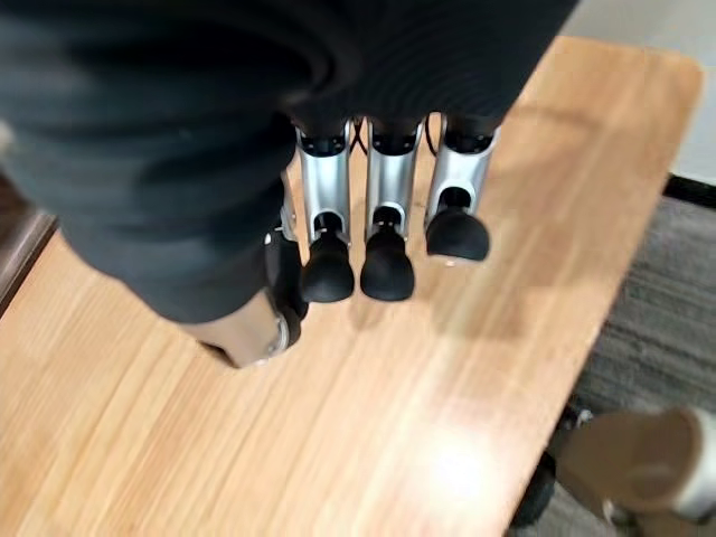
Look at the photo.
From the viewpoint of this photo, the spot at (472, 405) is 253 millimeters away.
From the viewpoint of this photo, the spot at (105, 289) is 380 millimeters away.
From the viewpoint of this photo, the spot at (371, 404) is 271 millimeters away.
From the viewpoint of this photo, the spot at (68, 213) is 63 millimeters away.
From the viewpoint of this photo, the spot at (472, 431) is 249 millimeters away.
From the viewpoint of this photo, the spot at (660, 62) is 278 millimeters away.
